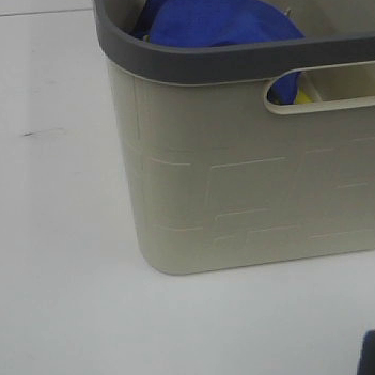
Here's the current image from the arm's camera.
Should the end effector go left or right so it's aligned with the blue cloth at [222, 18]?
right
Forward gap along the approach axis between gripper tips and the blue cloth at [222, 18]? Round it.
approximately 43 cm
